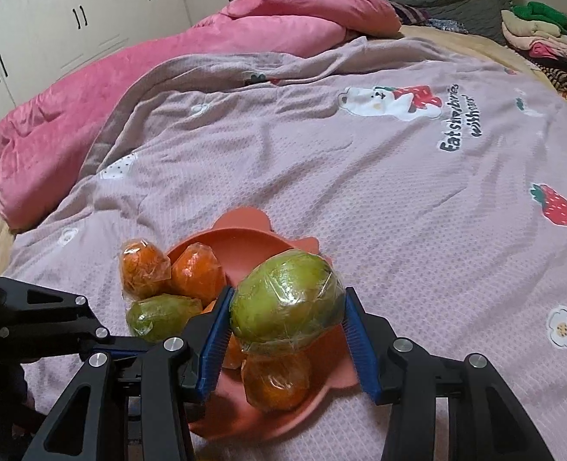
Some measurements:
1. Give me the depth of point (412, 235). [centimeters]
18.0 centimeters.
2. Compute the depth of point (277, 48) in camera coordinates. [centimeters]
45.0 centimeters.
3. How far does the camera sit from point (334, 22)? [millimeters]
614 millimeters.
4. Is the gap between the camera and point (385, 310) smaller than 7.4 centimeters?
Nope.
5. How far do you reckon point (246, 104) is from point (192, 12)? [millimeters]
2693 millimeters.
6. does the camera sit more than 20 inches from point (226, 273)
Nope.
